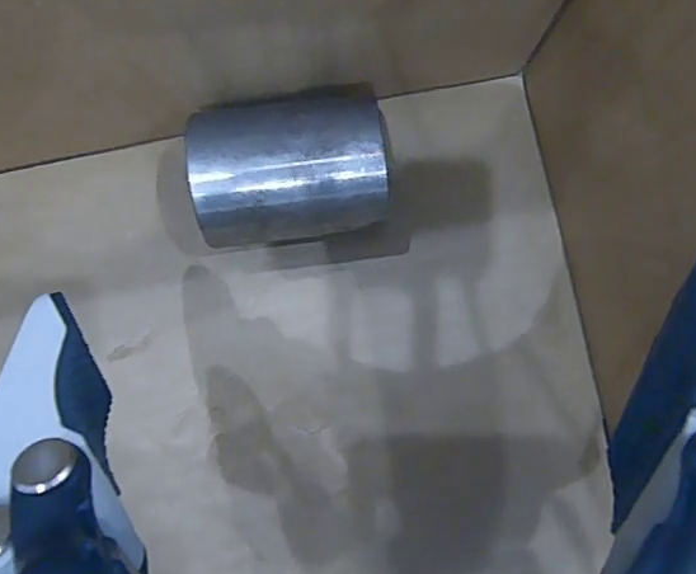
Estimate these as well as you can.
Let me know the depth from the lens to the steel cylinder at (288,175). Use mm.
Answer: around 157 mm
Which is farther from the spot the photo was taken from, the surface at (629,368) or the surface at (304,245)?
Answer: the surface at (304,245)
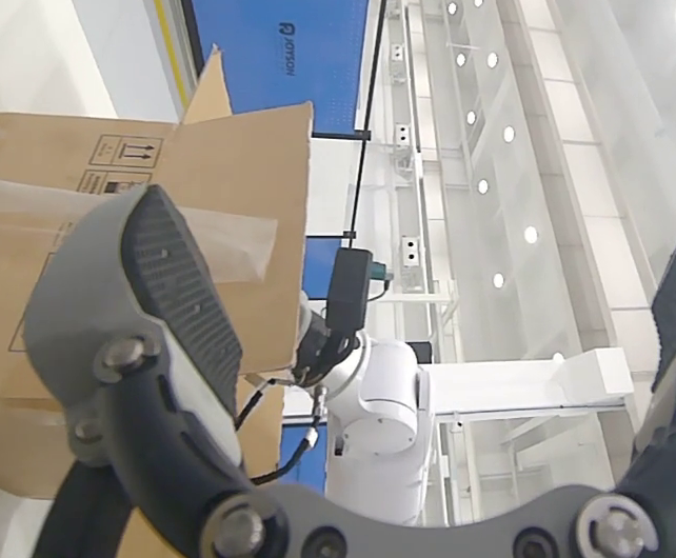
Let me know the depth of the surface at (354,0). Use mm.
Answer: around 2593 mm
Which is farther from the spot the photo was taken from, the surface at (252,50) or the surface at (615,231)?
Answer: the surface at (615,231)
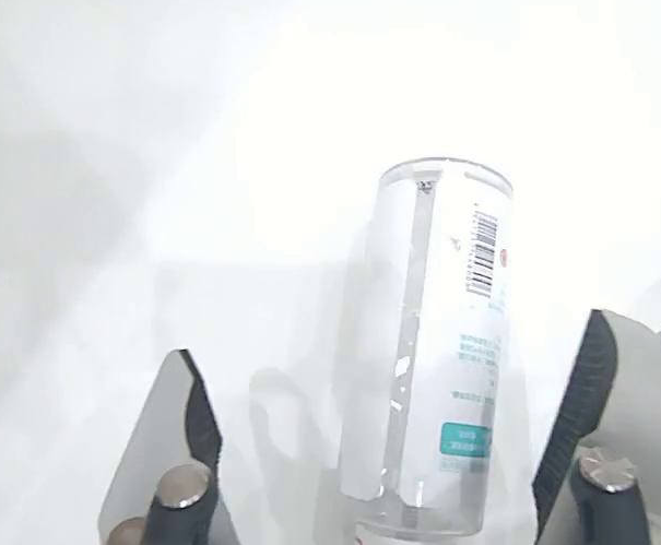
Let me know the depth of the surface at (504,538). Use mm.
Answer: around 148 mm
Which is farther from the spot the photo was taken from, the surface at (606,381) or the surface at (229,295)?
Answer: the surface at (229,295)
